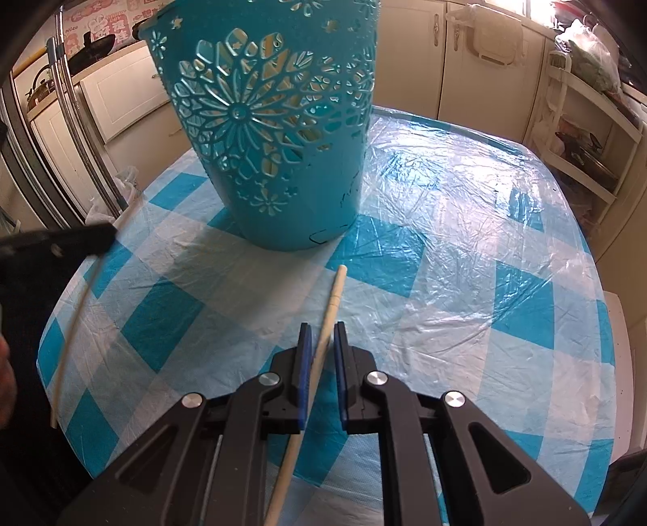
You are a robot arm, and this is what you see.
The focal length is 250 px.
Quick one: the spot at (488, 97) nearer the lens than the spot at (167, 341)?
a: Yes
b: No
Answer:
b
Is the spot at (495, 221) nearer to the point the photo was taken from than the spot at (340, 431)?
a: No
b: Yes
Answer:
a
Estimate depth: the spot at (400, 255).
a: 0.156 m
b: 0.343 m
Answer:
a
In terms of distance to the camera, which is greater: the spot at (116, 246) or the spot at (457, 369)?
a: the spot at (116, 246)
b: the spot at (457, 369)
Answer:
a
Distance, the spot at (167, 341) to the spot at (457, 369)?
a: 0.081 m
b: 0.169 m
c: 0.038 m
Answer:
b
